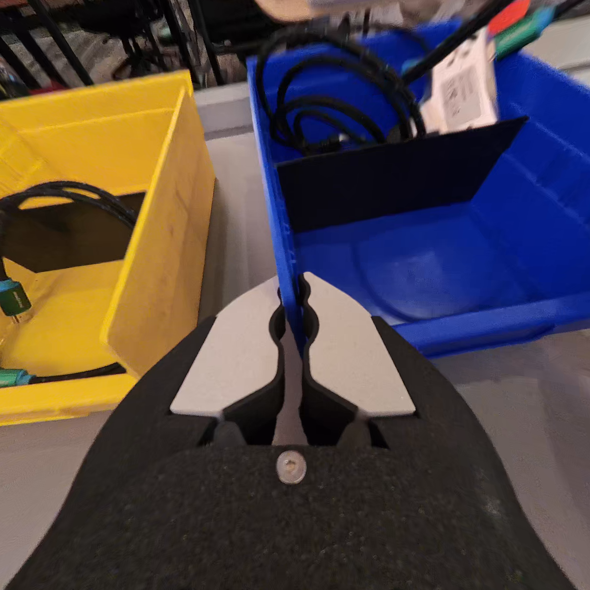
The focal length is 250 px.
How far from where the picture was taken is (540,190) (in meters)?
0.187

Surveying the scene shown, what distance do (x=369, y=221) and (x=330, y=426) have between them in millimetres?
222

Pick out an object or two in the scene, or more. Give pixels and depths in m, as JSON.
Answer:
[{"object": "yellow bin", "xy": [96, 159], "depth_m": 0.296}, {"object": "blue bin", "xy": [478, 255], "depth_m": 0.220}]

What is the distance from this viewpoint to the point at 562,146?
0.558 feet

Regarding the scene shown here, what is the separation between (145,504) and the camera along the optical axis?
44 mm

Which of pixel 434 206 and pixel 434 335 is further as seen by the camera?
pixel 434 206

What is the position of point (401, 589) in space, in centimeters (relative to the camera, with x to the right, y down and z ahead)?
(1.5, 4.3, 3.6)

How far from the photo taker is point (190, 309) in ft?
0.672

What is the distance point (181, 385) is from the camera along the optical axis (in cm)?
6.9

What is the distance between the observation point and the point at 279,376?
0.237ft

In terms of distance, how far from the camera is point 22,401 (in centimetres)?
14.7

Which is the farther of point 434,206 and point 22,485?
point 434,206

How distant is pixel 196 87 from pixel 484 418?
273.9cm

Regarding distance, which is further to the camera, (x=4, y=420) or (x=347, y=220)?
(x=347, y=220)

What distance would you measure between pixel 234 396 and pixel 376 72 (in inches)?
8.53

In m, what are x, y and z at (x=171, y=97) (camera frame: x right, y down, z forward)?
(-0.127, -0.202, 0.254)

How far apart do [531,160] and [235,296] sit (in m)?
0.262

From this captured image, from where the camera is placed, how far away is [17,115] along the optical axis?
0.843ft
